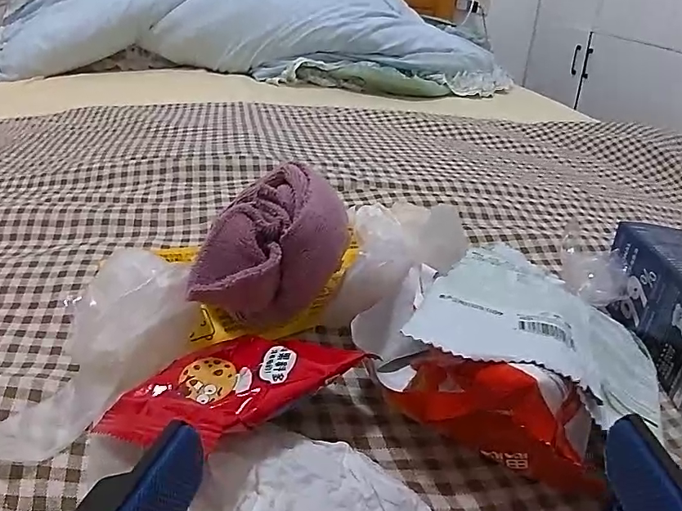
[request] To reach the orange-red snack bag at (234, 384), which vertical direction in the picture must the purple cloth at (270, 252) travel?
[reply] Down.
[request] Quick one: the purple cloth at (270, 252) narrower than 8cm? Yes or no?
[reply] Yes.
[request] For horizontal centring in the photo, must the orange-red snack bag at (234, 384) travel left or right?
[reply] Right.
